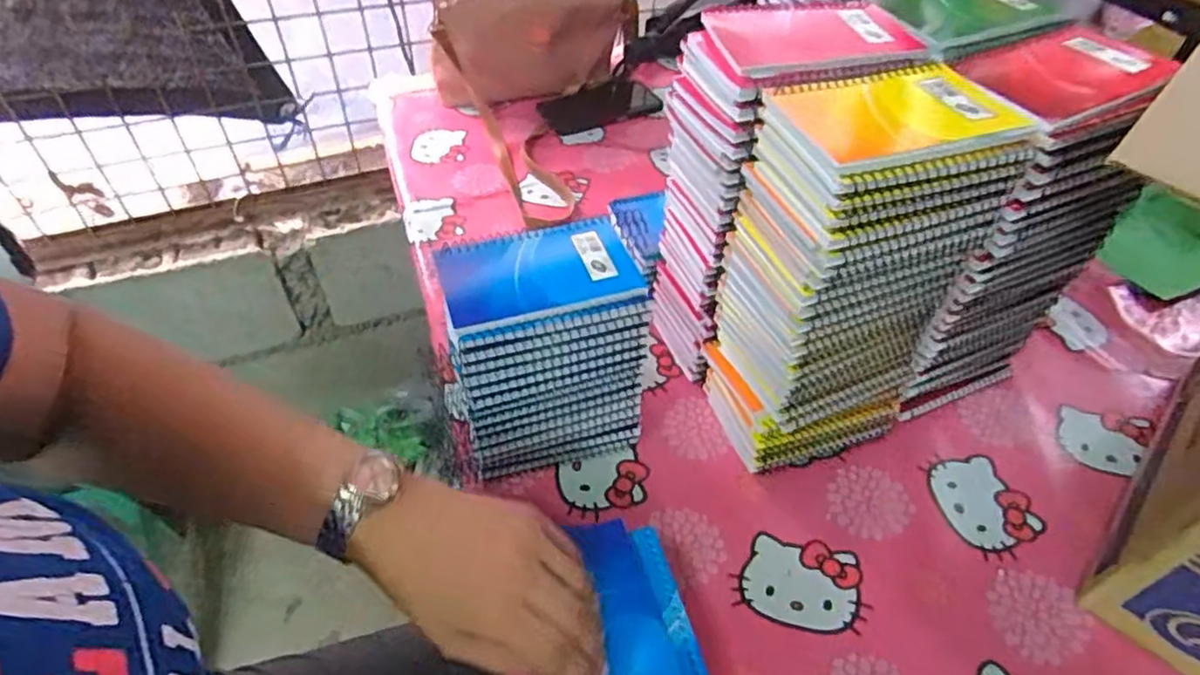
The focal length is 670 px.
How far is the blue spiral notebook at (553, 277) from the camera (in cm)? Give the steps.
Edges: (443, 299), (632, 257)
True size ≈ 13.5 cm
Size in the image = √((632 − 443)² + (299 − 257)²) = 194 px
Distance = focal length × true size / size in the image = 670 × 13.5 / 194 = 46.6 cm
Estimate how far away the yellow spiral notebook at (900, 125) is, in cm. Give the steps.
Edges: (767, 96), (1035, 130)
True size ≈ 15.6 cm
Size in the image = √((1035 − 767)² + (130 − 96)²) = 270 px
Distance = focal length × true size / size in the image = 670 × 15.6 / 270 = 38.7 cm
